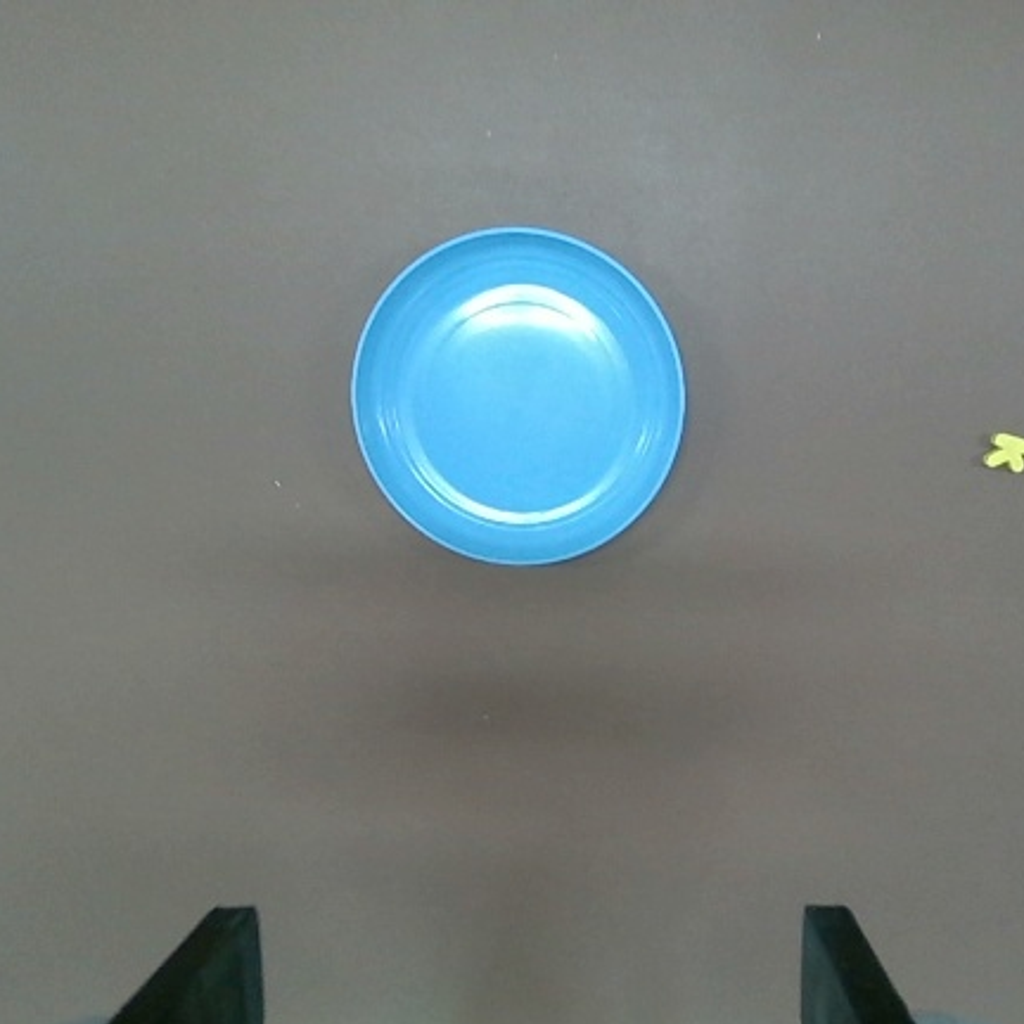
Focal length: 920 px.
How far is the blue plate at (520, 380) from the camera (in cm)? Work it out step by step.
Physical size ≈ 19.6 cm
Edge pixels: (519, 228), (519, 562)
Size in the image = 562 − 228 = 334 px
Distance = focal length × physical size ÷ size in the image = 920 × 19.6 ÷ 334 = 54.0 cm
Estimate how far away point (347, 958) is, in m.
0.66
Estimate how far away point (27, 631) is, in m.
0.60
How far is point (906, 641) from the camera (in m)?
0.61
